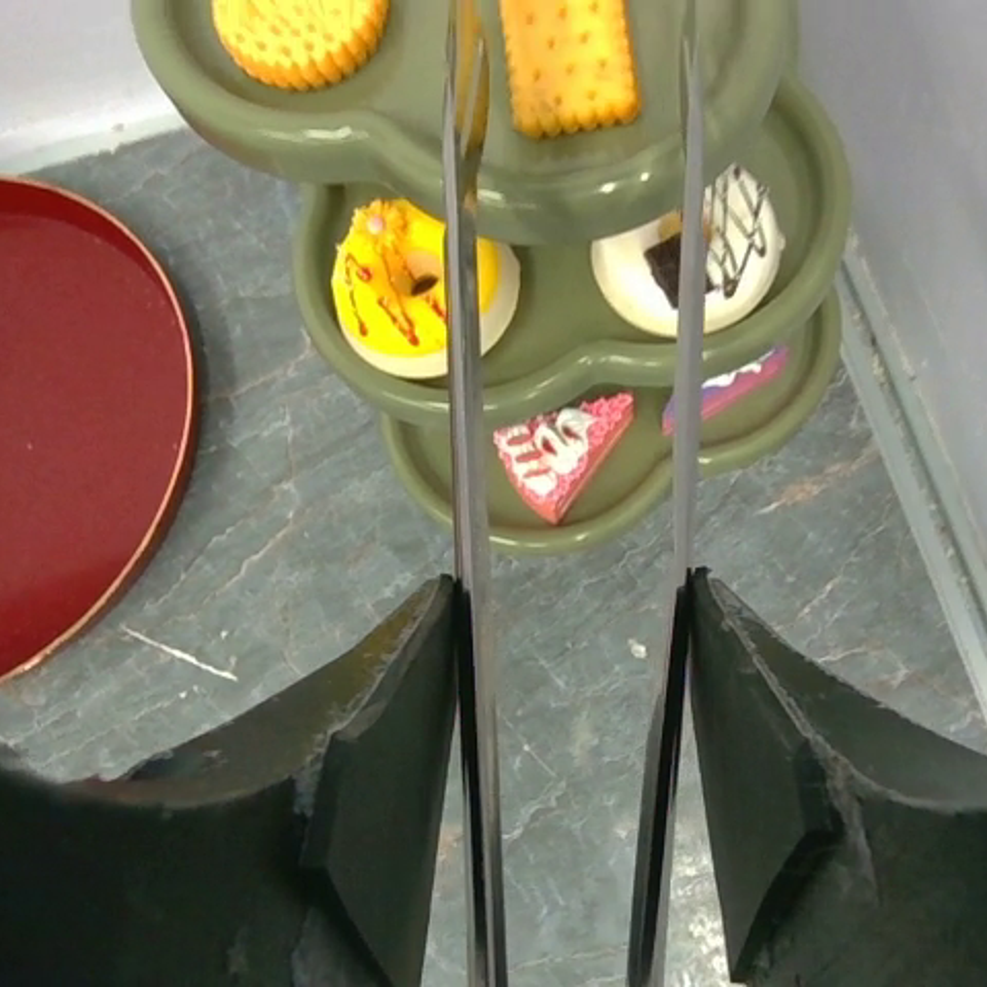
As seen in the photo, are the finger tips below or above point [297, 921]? The finger tips appear above point [297, 921] in the photo.
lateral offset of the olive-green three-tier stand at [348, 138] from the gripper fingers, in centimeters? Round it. It comes to 6 cm to the left.
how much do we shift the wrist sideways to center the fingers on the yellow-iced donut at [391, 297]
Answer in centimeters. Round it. My estimate is 7 cm to the left.
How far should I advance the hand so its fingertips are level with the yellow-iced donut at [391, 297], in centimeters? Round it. Approximately 17 cm.
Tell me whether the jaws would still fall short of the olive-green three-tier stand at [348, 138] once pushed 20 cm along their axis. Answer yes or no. no
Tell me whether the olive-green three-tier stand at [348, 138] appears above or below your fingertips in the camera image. The olive-green three-tier stand at [348, 138] appears above the fingertips in the camera image.
